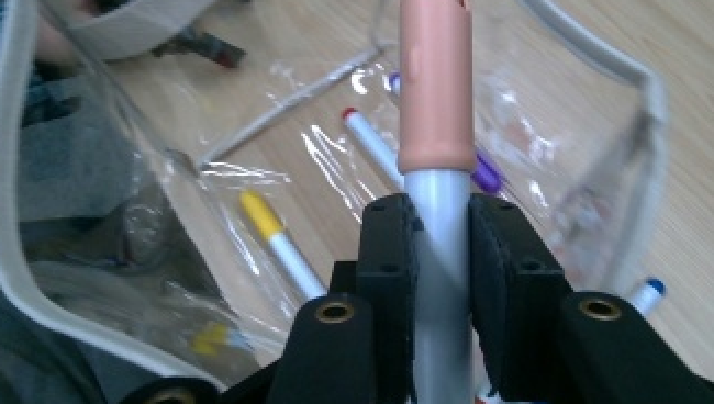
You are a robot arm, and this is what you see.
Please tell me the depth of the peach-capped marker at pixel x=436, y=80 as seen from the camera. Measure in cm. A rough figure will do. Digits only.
11
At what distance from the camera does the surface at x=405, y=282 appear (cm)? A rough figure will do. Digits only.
8
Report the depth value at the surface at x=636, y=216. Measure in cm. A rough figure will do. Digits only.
14
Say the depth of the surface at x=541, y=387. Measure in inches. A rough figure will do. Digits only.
3
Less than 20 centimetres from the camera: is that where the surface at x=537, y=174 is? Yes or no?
no
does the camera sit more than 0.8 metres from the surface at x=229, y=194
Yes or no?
no
